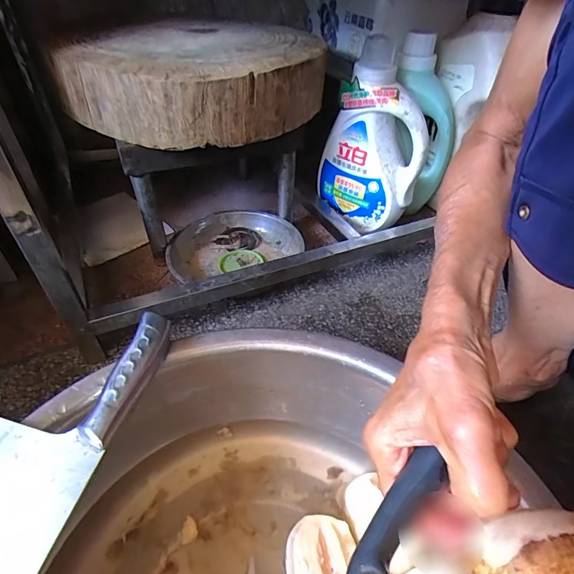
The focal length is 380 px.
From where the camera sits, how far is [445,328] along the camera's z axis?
21.4 cm

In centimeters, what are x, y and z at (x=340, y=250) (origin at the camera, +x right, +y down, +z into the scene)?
(7.9, -5.4, 55.7)

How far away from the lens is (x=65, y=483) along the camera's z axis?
25.3 cm

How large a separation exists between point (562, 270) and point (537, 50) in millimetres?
143

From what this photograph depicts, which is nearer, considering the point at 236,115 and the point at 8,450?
the point at 8,450

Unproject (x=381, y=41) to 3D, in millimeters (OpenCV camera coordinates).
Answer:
(137, -357, 544)

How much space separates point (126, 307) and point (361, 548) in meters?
0.365

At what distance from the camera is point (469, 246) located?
0.260 meters

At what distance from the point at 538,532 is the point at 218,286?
0.395 m

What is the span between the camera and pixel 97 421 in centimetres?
27.4

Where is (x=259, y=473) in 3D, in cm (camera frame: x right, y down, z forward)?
(-2.8, 18.7, 37.6)

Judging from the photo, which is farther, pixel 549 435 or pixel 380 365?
pixel 549 435

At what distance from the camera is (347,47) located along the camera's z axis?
718mm

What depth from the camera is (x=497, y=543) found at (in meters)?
0.166

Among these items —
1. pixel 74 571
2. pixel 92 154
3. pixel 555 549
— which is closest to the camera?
pixel 555 549

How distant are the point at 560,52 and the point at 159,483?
1.454ft

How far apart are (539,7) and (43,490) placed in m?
0.454

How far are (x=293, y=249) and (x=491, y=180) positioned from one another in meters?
0.371

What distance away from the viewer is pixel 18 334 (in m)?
0.510

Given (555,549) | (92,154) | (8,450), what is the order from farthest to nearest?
(92,154), (8,450), (555,549)

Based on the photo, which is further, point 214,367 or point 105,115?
point 105,115

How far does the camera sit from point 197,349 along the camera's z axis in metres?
0.355

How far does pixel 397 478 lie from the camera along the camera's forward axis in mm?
210
